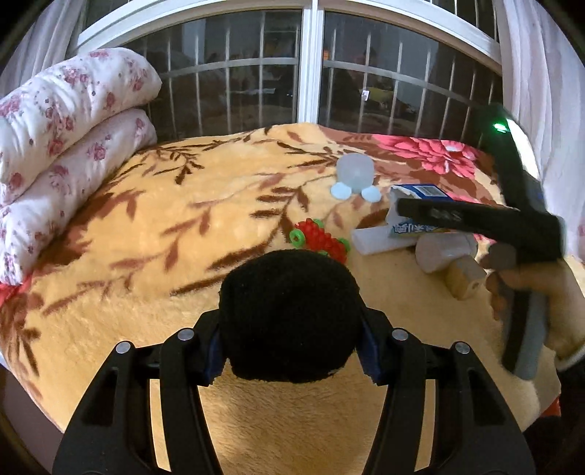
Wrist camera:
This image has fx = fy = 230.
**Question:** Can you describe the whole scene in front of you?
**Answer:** A bed with a patterned cover stands in front of a large window, with floral pillows piled on the left and a handful of small objects lying towards the right. A person's hand holds a black device on the right, and my black gripper reaches in from the bottom around a dark, fuzzy round object.

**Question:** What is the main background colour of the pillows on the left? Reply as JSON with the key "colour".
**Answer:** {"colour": "white"}

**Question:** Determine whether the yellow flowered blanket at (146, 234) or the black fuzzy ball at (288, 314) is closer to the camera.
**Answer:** The black fuzzy ball, by the look of it.

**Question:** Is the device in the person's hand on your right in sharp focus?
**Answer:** No, it's blurry.

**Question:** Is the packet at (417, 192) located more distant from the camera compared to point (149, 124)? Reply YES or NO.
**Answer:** NO

